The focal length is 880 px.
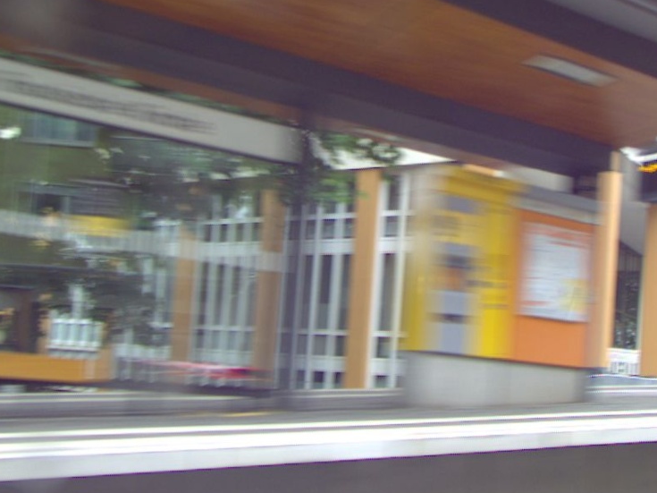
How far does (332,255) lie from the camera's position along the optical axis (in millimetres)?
26337

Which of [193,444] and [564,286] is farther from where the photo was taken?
[564,286]

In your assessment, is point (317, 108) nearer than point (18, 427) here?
No

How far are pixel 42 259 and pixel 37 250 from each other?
35 cm

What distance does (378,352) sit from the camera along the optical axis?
980 inches

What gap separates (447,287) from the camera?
779 cm

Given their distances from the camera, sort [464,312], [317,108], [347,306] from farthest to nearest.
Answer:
[347,306]
[464,312]
[317,108]

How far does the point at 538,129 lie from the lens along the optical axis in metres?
8.51

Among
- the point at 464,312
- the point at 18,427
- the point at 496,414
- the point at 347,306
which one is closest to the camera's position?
the point at 18,427

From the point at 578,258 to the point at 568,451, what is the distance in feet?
8.26

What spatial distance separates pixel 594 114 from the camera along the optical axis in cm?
875

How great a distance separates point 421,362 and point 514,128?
2357mm

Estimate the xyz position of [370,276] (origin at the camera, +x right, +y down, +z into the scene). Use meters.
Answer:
(1.19, 0.83, 25.30)

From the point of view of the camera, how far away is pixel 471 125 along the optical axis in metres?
8.50

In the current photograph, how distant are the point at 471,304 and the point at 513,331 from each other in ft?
1.78

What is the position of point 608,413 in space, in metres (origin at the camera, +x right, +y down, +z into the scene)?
(1.87, 1.08, 5.90)

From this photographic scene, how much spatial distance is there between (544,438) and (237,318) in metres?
21.7

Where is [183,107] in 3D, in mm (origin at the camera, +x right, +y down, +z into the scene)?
(-1144, -1034, 7011)

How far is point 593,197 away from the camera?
29.0ft

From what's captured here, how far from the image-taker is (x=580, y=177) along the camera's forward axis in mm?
9114

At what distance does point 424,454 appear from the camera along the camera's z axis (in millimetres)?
5902

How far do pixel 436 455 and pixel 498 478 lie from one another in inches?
22.7

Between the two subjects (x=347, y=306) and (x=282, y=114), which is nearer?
(x=282, y=114)
